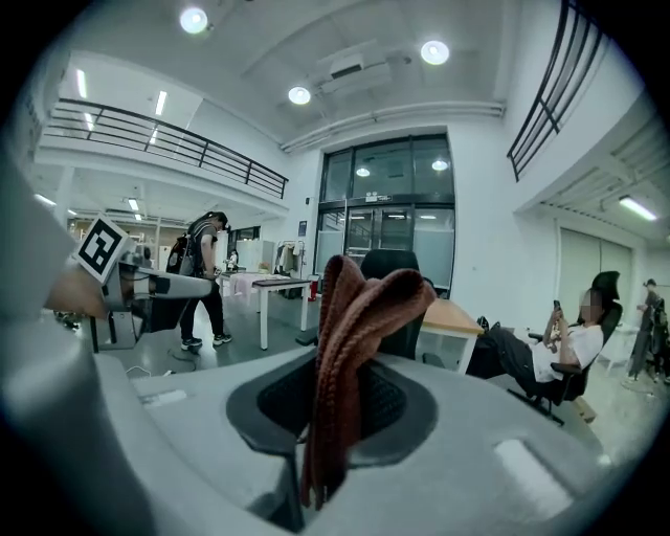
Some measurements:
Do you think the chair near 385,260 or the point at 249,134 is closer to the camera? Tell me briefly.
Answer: Should be the chair near 385,260.
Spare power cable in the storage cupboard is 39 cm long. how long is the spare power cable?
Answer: The spare power cable is 39 cm long.
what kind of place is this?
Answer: indoor high-ceilinged workspace
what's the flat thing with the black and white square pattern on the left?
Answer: a fiducial marker tag
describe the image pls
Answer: A fisheye wrist view of a brown knitted scarf-like item held up by a gripper in a bright open workspace, with people, desks and office chairs around.
